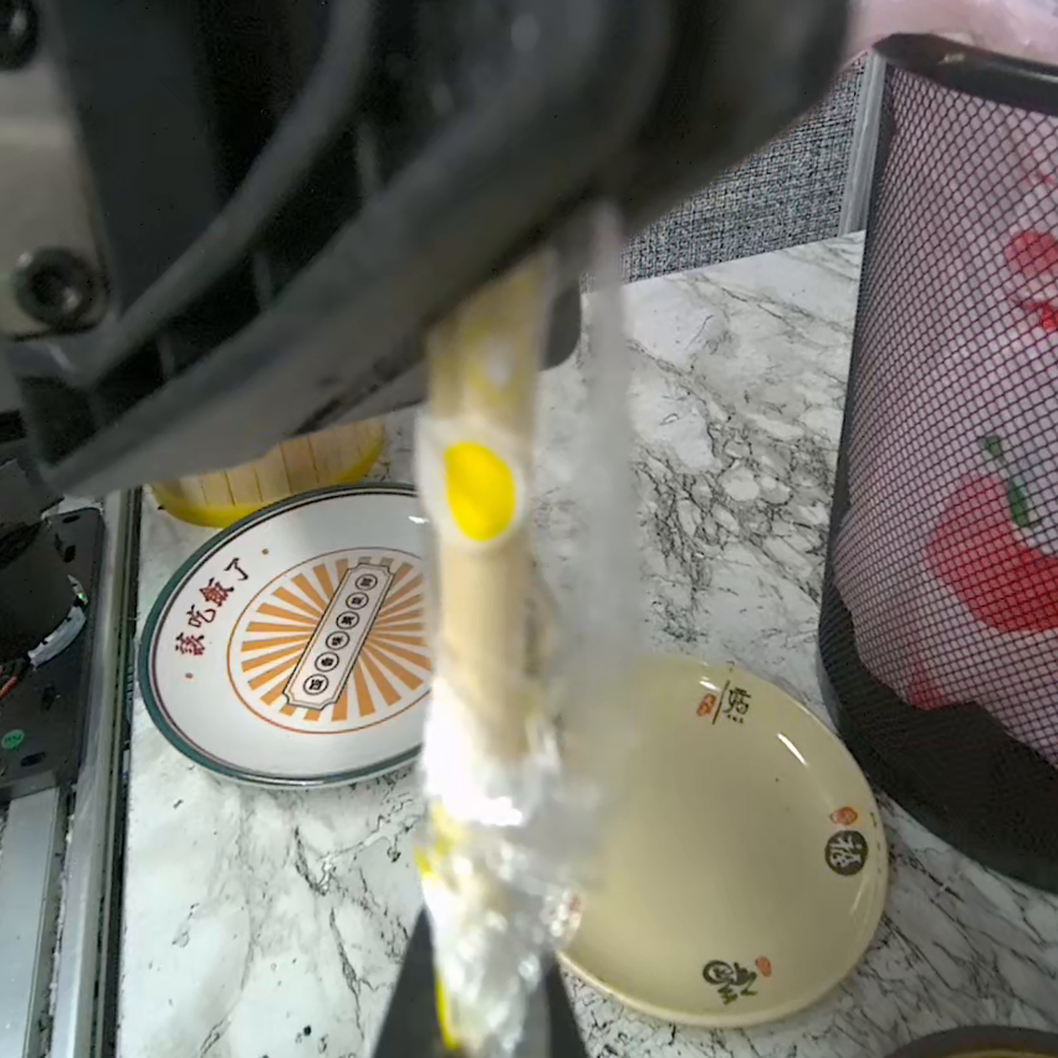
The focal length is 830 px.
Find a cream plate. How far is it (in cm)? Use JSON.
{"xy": [730, 914], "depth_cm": 31.9}
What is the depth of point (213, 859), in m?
0.360
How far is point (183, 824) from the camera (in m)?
0.375
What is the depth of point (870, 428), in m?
0.317
